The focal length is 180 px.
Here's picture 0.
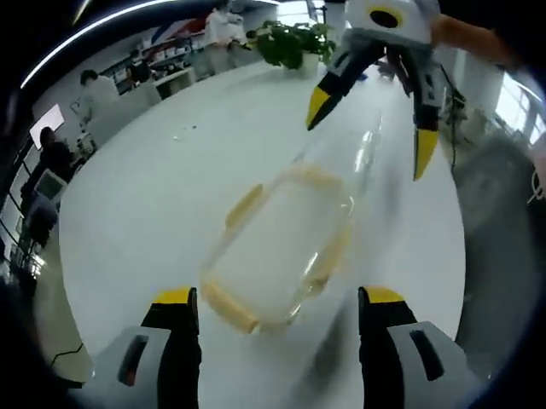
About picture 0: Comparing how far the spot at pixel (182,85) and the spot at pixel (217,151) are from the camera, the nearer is the spot at pixel (217,151).
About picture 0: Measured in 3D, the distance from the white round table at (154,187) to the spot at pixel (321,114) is 29 centimetres.
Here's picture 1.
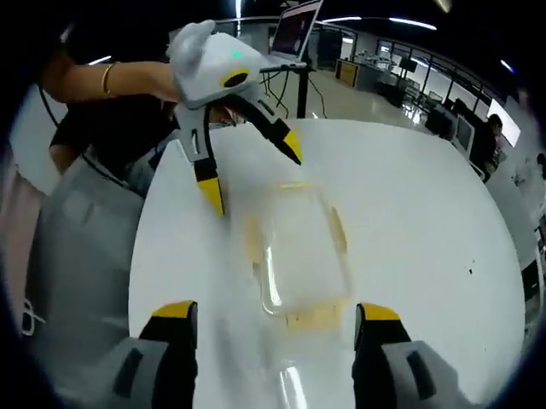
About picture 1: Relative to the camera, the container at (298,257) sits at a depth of 22 centimetres.
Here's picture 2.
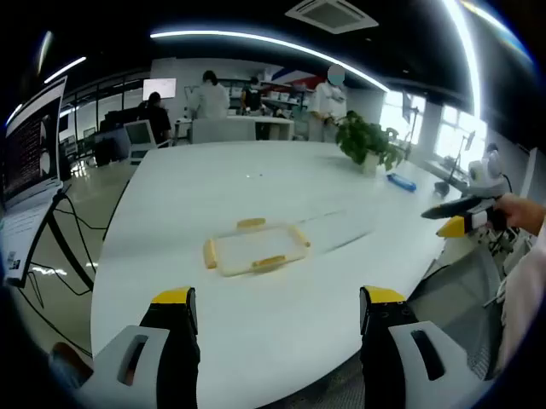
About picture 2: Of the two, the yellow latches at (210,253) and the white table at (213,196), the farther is the white table.
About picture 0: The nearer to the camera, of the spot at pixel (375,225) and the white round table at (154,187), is the spot at pixel (375,225).
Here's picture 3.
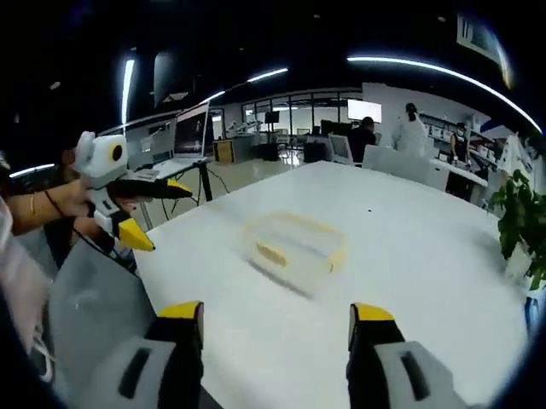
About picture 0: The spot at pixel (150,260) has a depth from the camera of 18 centimetres.
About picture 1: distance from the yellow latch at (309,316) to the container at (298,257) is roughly 7 centimetres
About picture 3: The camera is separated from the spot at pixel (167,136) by 461 centimetres.
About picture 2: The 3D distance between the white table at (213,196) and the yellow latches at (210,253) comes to 23 centimetres.
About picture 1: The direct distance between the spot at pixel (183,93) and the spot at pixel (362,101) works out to 366 centimetres.
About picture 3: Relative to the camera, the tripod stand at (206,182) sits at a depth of 88 centimetres.
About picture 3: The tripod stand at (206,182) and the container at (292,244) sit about 67 centimetres from each other.
